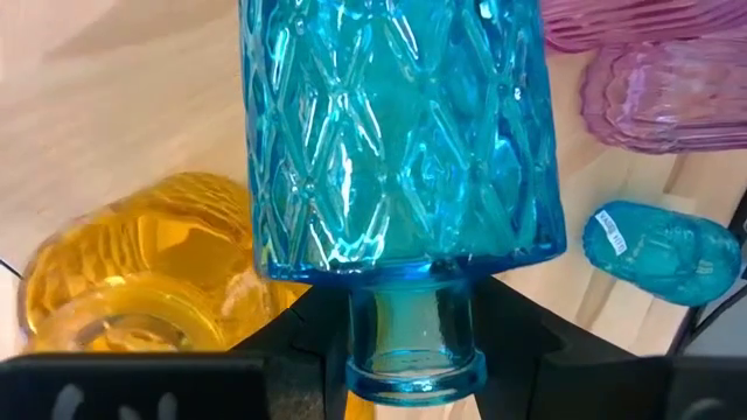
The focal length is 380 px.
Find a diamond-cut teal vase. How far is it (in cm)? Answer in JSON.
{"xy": [398, 139], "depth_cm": 6.9}
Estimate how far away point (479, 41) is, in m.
0.07
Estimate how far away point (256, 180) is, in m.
0.08
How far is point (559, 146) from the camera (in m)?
0.22
